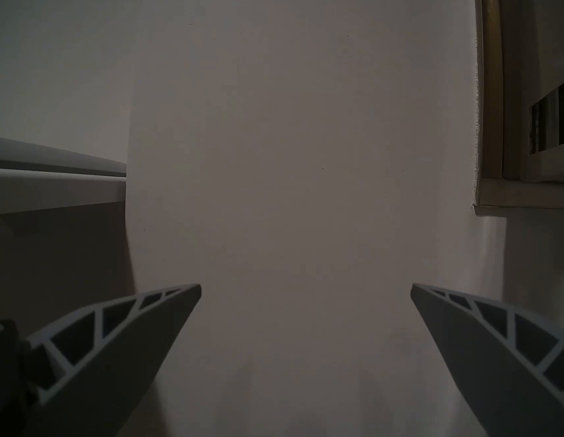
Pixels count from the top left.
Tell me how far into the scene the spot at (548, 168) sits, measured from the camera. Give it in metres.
Around 0.207 m.
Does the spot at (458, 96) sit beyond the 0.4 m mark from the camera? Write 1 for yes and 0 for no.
0
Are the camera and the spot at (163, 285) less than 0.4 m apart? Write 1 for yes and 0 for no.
1
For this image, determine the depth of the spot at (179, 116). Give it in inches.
Around 9.2 in.
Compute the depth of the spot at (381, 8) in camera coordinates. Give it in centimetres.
Around 23.9 cm.
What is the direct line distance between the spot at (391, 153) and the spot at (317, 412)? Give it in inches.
Around 8.8 in.
